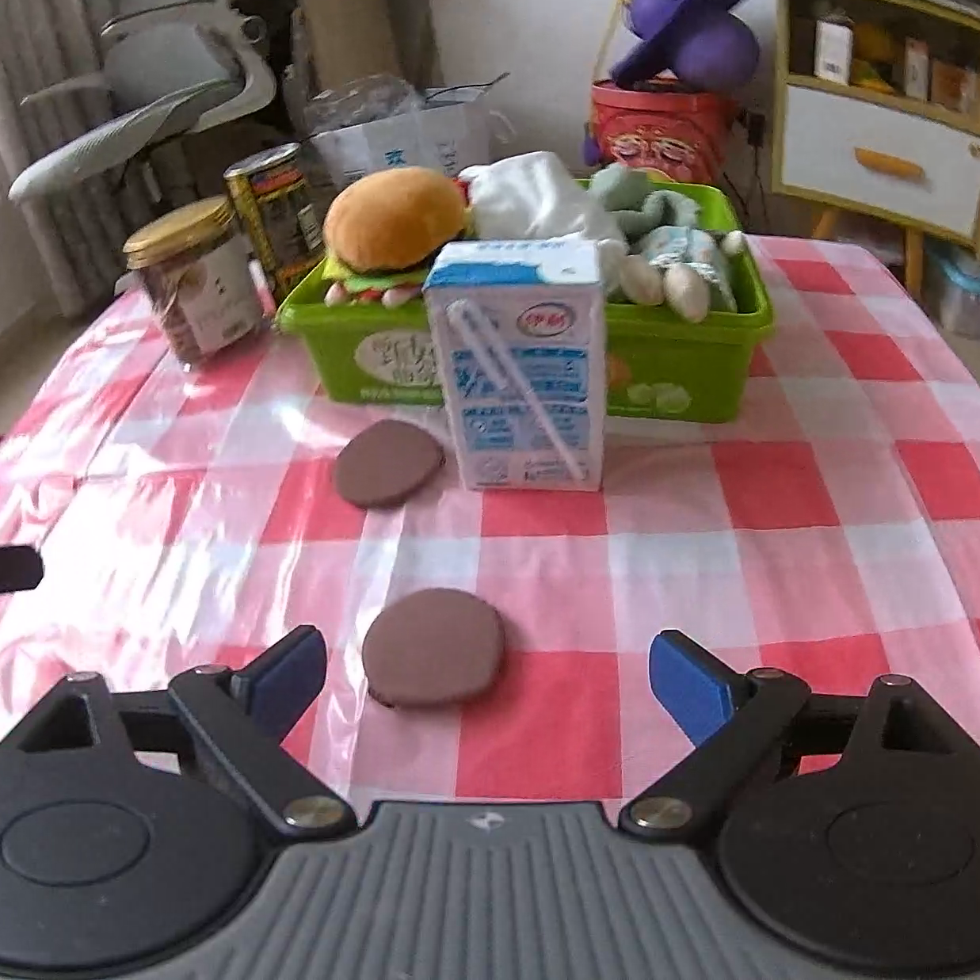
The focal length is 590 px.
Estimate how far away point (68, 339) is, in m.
1.246
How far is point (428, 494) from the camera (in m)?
0.274
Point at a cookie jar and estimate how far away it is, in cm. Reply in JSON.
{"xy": [197, 284], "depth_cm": 34.8}
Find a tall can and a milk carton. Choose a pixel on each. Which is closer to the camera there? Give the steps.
Tall can: pixel (272, 208), depth ≈ 34.3 cm
Milk carton: pixel (522, 363), depth ≈ 22.1 cm
Comparison: 22.1 < 34.3
Closer to the camera: milk carton
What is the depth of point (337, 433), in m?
0.316
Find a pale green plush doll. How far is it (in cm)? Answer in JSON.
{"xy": [673, 244], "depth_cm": 26.6}
